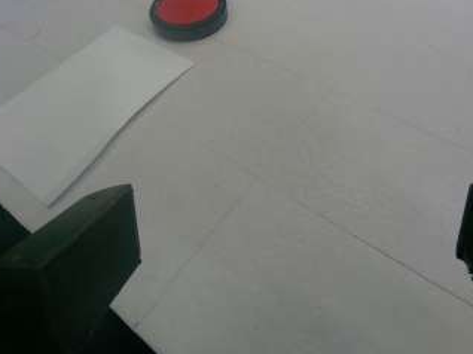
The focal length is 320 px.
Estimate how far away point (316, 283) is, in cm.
17.1
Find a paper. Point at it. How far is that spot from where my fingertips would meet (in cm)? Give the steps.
Where the fingertips would meet: at (292, 193), depth ≈ 11.2 cm
Paper: at (78, 109), depth ≈ 24.5 cm
Ahead = object depth - fingertip depth = 24.5 - 11.2 = 13.3 cm
Right of the fingertips ≈ -15.3 cm
Down from the fingertips ≈ -5.6 cm
Straight-line distance = √(ahead² + right² + down²) = √(13.3² + (-15.3)² + (-5.6)²) = 21.0 cm
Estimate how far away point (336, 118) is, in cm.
22.7
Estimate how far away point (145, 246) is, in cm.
18.7
